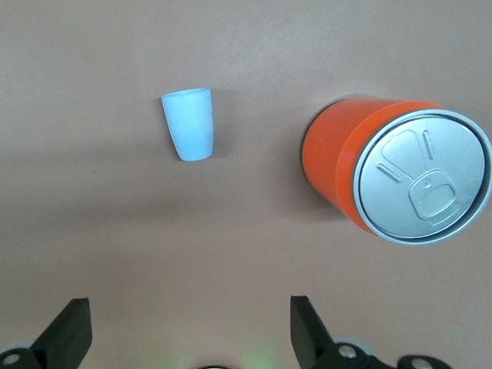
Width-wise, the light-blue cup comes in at seven centimetres.
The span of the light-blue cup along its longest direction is eleven centimetres.
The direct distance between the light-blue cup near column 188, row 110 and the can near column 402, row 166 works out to twenty-nine centimetres.
